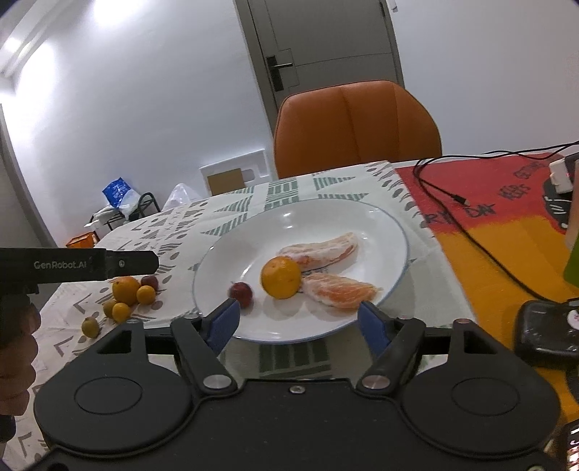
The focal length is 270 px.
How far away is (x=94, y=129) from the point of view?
1.53m

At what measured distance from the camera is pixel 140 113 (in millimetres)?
1511

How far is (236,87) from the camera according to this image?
1.46 meters

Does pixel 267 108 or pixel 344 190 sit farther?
pixel 267 108

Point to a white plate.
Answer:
(290, 225)

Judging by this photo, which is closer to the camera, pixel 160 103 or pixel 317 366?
pixel 317 366

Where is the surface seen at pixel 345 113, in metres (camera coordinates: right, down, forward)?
(0.139, -0.368, 0.720)

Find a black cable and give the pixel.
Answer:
[464, 231]

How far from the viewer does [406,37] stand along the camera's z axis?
110.0 centimetres

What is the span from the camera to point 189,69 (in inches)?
54.34

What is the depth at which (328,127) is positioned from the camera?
0.71 m

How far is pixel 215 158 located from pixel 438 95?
1419mm

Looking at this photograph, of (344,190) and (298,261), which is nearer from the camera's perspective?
(298,261)

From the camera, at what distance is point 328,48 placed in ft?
4.33

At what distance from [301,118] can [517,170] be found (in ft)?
1.82

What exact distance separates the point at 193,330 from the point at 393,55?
181.6 cm

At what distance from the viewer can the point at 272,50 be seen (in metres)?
1.34

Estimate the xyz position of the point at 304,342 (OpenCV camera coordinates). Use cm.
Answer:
(0.6, 8.5, 21.1)

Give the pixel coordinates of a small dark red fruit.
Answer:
[241, 292]

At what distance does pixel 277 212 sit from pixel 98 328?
11.29 inches
